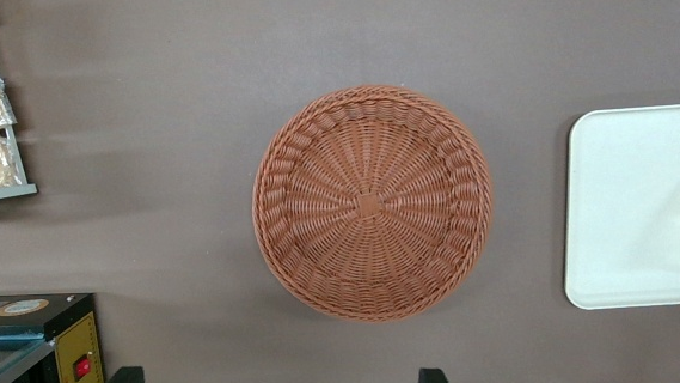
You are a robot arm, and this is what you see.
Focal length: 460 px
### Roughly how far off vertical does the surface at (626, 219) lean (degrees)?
90

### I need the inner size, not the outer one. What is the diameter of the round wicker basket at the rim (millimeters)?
273

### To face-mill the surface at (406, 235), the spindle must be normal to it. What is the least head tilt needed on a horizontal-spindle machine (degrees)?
89

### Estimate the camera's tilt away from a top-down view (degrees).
7

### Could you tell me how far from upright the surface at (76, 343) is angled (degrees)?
3

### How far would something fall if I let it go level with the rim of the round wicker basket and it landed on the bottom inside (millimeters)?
46

